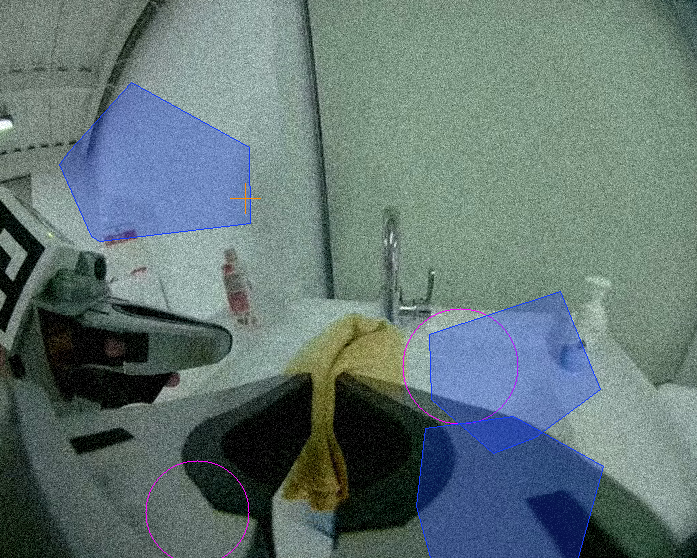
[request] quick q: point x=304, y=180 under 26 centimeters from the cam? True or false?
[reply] False.
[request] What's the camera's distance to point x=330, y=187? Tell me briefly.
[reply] About 60.2 centimeters.
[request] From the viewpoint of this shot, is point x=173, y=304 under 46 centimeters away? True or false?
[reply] False.
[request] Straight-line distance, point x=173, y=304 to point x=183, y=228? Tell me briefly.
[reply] Around 59.3 centimeters.
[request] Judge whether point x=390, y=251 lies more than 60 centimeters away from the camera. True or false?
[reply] False.
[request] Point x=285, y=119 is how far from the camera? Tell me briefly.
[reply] Estimated at 45.7 centimeters.
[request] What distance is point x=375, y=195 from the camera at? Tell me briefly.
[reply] Looks like 56.3 centimeters.
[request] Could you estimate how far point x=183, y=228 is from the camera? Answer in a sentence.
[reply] I'd say 71.3 centimeters.
